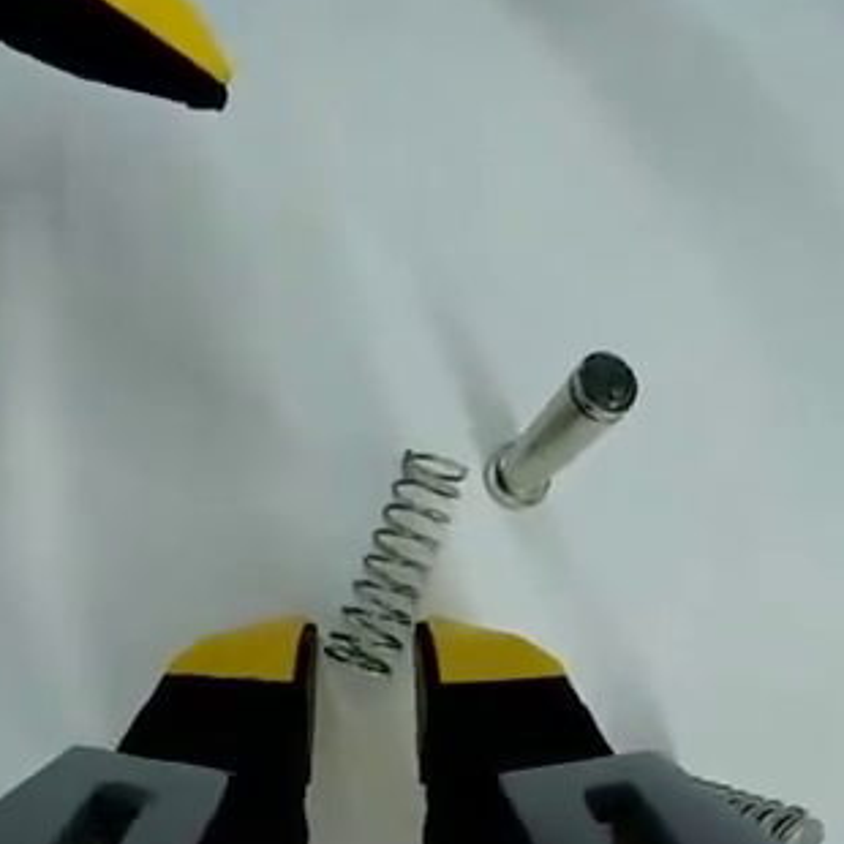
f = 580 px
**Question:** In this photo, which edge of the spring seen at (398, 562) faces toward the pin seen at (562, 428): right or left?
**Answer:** right

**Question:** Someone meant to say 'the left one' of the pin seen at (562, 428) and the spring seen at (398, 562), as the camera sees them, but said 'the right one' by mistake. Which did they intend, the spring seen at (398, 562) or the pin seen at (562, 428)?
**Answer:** the spring

